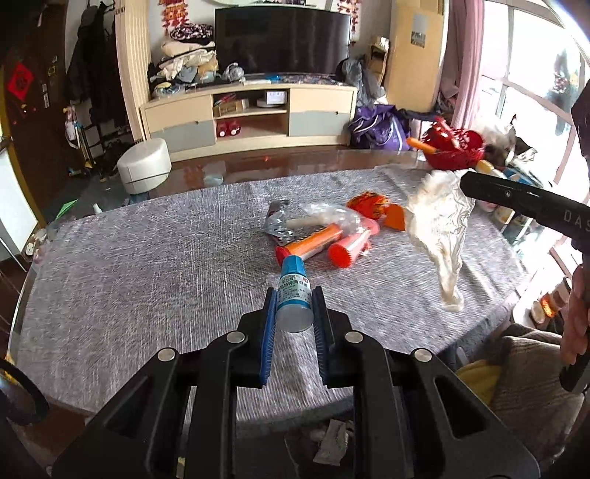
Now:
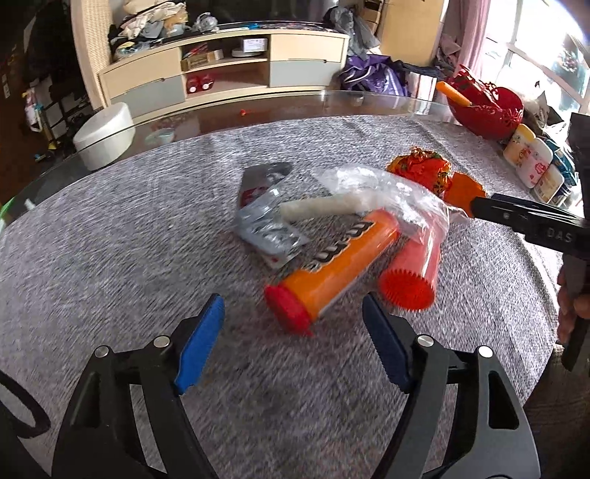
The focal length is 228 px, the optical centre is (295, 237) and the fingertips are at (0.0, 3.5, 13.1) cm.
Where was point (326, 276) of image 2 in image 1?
[300, 243]
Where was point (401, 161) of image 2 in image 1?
[355, 199]
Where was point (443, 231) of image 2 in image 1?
[362, 231]
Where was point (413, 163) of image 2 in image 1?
[361, 200]
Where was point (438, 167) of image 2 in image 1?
[375, 201]
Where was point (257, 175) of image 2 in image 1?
[275, 205]
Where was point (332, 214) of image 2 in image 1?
[310, 225]
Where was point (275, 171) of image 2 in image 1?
[283, 203]
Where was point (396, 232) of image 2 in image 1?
[339, 232]
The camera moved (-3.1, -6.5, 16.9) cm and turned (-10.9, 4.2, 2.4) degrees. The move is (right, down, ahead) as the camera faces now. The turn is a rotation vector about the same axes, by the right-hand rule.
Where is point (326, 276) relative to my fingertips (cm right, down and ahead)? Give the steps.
Match in image 1: (300, 243)
Lens distortion: small
Corrected for the turn = (300, 243) rotated by (10.9, -4.2, -2.4) degrees = (283, 199)
Shift in y = 199 - 276 = -77 px
Pixels from centre = 199 - 237 = -38 px
Depth = (focal length * move down - pixels from centre * move ahead) / shift = (228 * (-6.5) - (-38) * 16.9) / (-77) = (-1482 - (-642.2)) / (-77) = -839.8 / (-77) = 10.9 cm
Right of the camera = (x - centre x) * depth / focal length = (326 - 295) * 10.9 / 228 = 1.5 cm
Down from the camera = (y - centre y) * depth / focal length = (276 - 237) * 10.9 / 228 = 1.9 cm
Offset = (right, down, depth) - fingertips = (1.5, 1.9, 10.9) - (0.0, 3.5, 13.1) = (1.5, -1.6, -2.2) cm
Between the fingers? no
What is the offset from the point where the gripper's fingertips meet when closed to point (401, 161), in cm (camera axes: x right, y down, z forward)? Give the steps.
Match in image 1: (355, 199)
Lens distortion: too large to triangulate
Depth: about 18.4 cm
Right of the camera: about 9.7 cm
Down from the camera: about -6.9 cm
Offset = (right, down, depth) - fingertips = (9.7, -6.9, 18.4) - (0.0, 3.5, 13.1) = (9.7, -10.4, 5.3) cm
Between the fingers? no
